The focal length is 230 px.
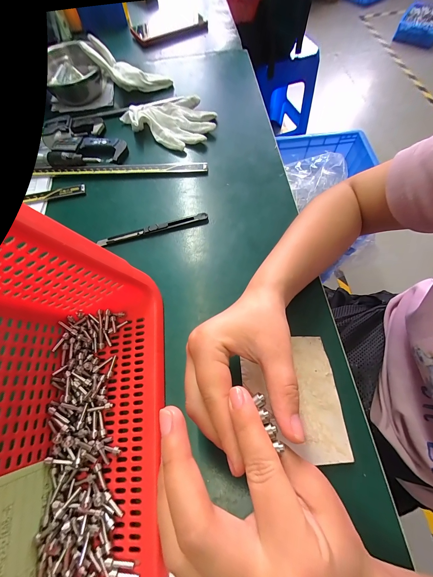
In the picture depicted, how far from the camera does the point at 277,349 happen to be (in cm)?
15.5

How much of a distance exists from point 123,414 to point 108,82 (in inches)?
21.38

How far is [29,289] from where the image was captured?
0.205 m

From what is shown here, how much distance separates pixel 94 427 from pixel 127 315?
0.110 metres

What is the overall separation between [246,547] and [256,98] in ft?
1.770

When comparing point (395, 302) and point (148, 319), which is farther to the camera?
point (395, 302)

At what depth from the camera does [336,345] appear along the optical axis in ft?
0.828

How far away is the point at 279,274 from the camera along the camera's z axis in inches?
7.85

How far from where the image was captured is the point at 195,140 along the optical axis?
36.2 cm

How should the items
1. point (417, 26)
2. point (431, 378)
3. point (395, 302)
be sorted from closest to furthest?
point (431, 378) → point (395, 302) → point (417, 26)

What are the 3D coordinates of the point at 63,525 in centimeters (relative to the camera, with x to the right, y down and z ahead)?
(-12.4, 19.2, 19.0)

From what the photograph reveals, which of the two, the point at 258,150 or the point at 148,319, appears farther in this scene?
the point at 258,150

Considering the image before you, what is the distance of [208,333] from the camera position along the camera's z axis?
0.160 meters

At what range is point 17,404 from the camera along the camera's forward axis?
0.201m

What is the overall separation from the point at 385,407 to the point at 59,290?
1.294 ft

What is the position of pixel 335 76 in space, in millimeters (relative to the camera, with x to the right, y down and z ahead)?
(623, -1109, 1225)

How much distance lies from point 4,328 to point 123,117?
366 millimetres

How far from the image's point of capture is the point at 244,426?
12.8 centimetres

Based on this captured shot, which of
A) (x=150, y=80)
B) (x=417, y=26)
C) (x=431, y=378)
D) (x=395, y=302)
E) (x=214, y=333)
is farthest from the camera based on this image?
(x=417, y=26)

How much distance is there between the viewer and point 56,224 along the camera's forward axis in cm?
17.6

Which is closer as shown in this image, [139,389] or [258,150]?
[139,389]

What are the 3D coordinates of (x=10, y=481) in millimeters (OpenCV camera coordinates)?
(-160, 150, 182)

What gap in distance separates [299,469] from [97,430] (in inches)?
7.25
